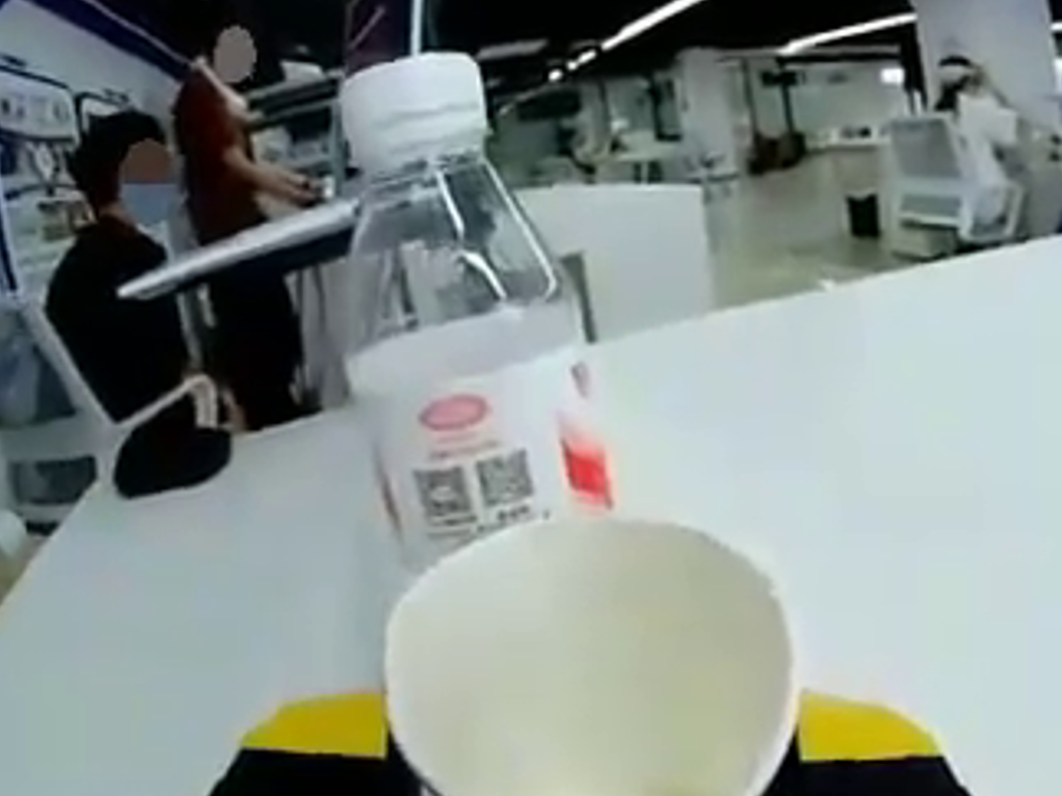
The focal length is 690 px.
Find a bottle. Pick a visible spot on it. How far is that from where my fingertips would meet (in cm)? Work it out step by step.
Where the fingertips would meet: at (642, 673), depth ≈ 12.8 cm
Bottle: at (468, 363), depth ≈ 13.9 cm
Forward = object depth - fingertip depth = 13.9 - 12.8 = 1.1 cm
Right of the fingertips ≈ -3.5 cm
Down from the fingertips ≈ -6.1 cm
Total distance = √(forward² + right² + down²) = √(1.1² + (-3.5)² + (-6.1)²) = 7.1 cm
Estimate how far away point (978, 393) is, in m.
0.340
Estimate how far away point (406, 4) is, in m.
0.481
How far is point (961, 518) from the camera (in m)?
0.240
